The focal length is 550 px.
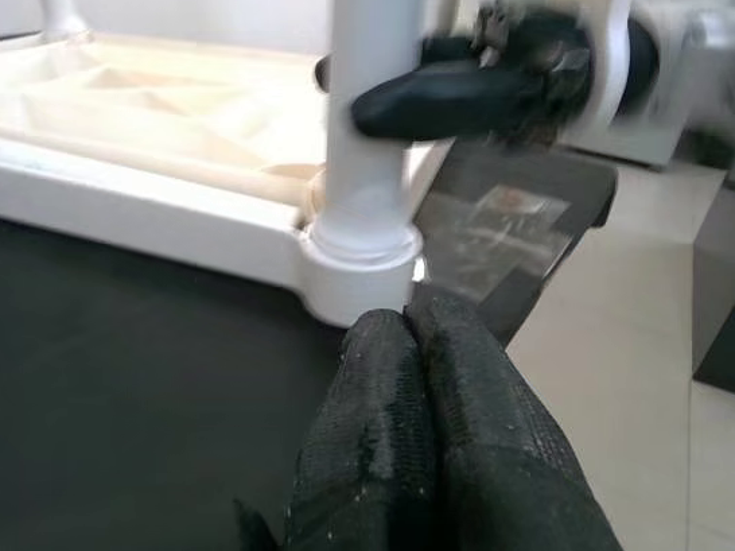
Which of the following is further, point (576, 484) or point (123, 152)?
point (123, 152)

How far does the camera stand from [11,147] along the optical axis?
0.323 m

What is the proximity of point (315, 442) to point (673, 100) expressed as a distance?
0.831ft

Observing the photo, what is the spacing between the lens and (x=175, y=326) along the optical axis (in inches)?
10.39

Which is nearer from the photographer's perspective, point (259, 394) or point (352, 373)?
point (352, 373)

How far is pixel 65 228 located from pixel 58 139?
0.063 metres

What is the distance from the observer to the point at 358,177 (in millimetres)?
229

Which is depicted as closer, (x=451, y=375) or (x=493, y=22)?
(x=451, y=375)

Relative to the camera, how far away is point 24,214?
32.3 centimetres

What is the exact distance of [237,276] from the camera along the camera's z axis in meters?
0.299

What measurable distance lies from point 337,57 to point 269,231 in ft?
0.310

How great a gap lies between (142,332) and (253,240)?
0.224 feet

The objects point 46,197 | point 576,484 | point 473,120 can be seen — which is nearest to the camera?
point 576,484

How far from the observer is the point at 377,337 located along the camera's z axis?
0.081m

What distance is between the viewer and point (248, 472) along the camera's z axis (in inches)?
7.87

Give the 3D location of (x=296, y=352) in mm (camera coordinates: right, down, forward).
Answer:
(-32, 35, 255)

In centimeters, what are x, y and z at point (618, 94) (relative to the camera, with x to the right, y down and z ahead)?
(10.5, -7.6, 22.6)

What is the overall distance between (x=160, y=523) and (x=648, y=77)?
26.3cm

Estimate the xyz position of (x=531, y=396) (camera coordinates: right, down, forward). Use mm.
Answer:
(20, 15, 67)

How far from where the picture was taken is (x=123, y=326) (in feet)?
0.859

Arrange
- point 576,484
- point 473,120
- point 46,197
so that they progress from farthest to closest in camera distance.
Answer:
1. point 46,197
2. point 473,120
3. point 576,484

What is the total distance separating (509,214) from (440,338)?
13.88 inches

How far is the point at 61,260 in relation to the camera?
0.303 m
